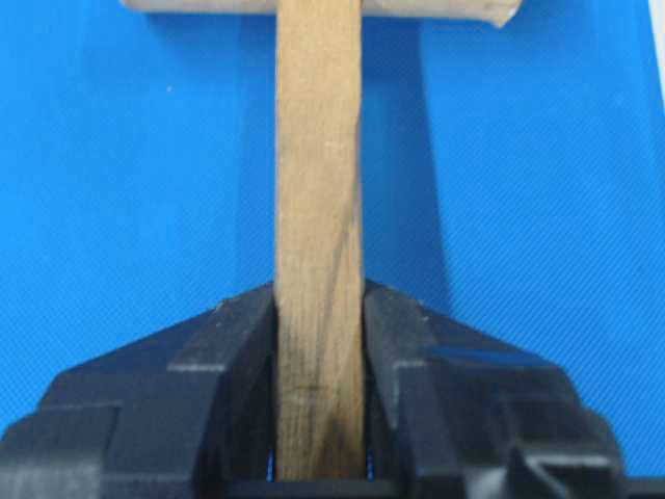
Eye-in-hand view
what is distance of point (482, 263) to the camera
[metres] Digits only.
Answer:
0.187
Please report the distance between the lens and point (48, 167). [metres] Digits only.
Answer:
0.191
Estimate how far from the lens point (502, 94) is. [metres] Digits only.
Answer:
0.201
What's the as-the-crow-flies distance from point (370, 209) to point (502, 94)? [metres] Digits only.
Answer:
0.054
